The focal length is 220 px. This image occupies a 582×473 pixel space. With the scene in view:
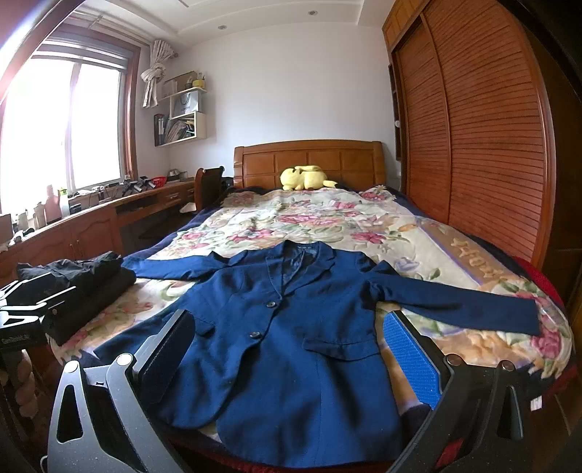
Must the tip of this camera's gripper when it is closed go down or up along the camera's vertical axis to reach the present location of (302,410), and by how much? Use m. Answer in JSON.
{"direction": "down", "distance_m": 0.169}

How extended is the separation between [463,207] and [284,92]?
1850mm

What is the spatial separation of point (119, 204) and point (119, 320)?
3.653 ft

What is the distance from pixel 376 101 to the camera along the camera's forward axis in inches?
67.56

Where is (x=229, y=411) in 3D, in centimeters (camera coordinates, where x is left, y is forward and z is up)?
(7.9, 22.6, -21.2)

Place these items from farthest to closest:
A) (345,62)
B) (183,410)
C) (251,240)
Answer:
1. (345,62)
2. (251,240)
3. (183,410)

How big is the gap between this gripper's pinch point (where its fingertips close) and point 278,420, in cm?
20.0

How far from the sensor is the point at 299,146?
6.308 ft

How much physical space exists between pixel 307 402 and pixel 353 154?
2.01 meters

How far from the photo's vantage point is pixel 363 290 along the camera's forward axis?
46.9 centimetres

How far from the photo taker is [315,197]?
162.6 cm

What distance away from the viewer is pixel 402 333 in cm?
8.6

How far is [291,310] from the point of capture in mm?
452

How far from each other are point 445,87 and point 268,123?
1.62 m

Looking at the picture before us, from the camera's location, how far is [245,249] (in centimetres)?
82.6

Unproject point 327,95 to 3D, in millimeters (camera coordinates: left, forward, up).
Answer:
(-350, 1770, 1437)

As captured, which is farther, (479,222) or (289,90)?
(289,90)

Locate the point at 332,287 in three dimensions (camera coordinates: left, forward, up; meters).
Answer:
(-0.099, 0.523, -0.096)

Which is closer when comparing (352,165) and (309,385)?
(309,385)

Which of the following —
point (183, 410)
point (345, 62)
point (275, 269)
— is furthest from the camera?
point (345, 62)

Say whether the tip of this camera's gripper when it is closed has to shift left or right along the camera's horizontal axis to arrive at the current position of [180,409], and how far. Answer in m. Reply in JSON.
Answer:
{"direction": "left", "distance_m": 0.148}

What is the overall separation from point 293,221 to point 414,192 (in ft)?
3.21

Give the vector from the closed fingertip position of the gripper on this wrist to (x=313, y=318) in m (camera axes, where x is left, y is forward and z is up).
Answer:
(-0.042, 0.290, -0.102)

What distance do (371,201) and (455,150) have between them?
71.6 cm

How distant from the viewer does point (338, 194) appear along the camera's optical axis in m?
1.61

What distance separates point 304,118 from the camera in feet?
6.18

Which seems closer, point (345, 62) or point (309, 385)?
point (309, 385)
